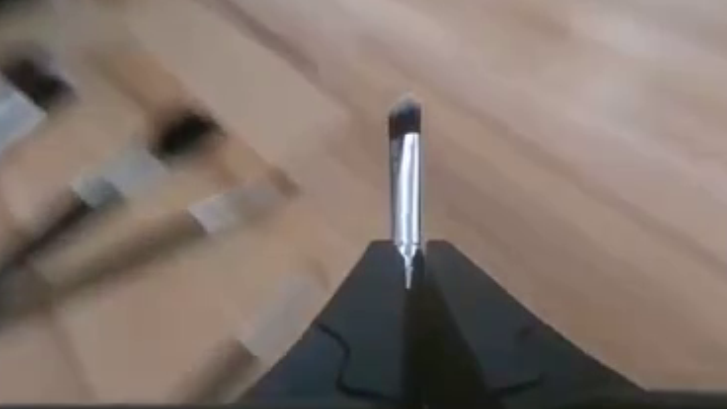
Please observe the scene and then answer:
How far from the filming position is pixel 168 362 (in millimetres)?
198

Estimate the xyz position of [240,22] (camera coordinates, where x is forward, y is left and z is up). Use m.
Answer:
(0.338, 0.066, 0.098)

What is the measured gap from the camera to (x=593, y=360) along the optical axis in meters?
0.069

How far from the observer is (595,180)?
0.214 meters

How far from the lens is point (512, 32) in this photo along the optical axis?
0.281 metres

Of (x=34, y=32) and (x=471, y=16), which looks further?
(x=34, y=32)

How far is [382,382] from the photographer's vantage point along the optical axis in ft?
0.205

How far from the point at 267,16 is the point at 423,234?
0.180 m

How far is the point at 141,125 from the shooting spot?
0.289 meters

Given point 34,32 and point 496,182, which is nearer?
point 496,182

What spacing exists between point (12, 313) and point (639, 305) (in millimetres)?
204

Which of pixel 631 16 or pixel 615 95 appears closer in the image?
pixel 615 95

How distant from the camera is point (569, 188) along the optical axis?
213mm

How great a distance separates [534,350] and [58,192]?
9.67 inches

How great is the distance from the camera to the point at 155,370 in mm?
196

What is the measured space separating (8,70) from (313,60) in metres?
0.187

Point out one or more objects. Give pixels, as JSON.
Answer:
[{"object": "thin brush", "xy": [403, 188]}]

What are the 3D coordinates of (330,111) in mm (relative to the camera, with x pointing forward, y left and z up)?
(268, 14, 39)
